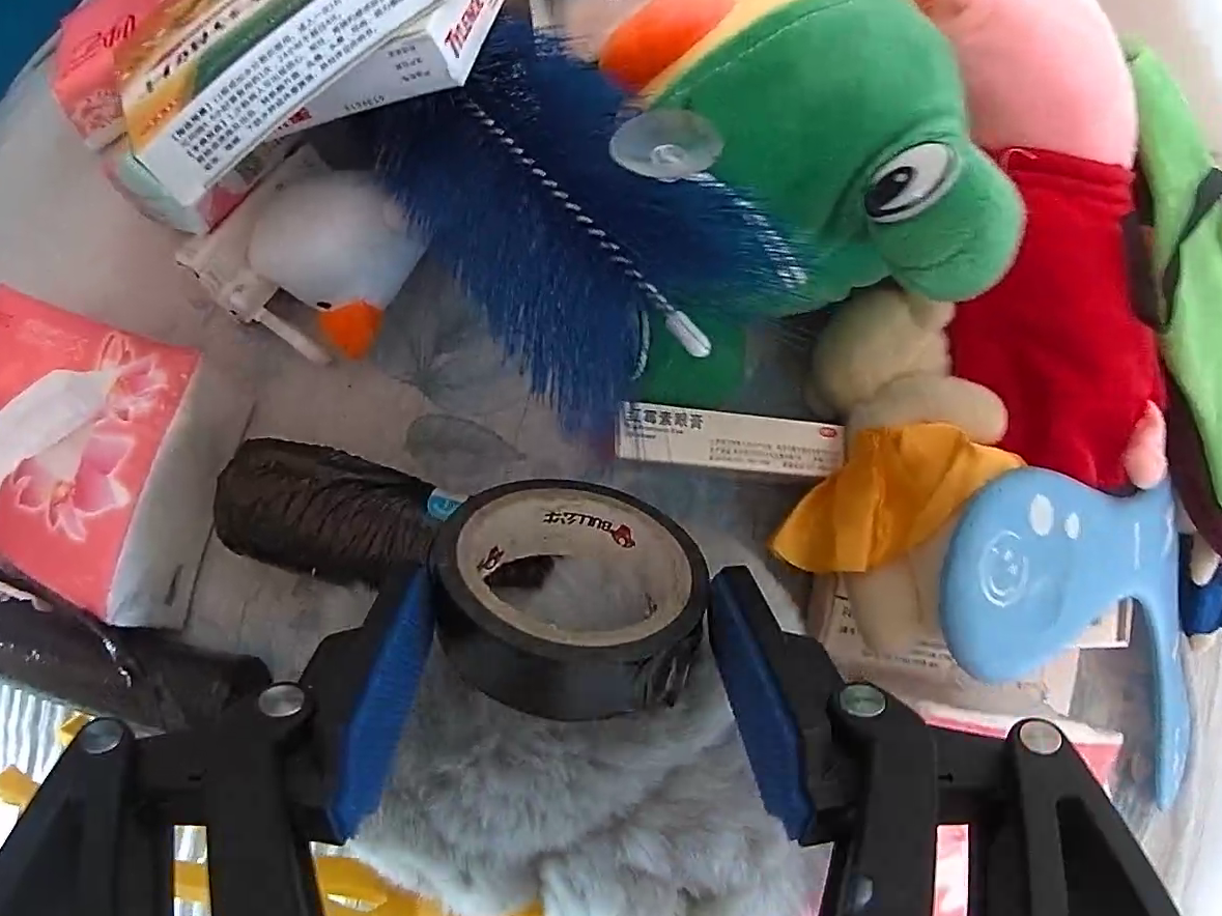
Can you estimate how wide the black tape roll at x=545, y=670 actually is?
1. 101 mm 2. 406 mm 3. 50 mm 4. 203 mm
3
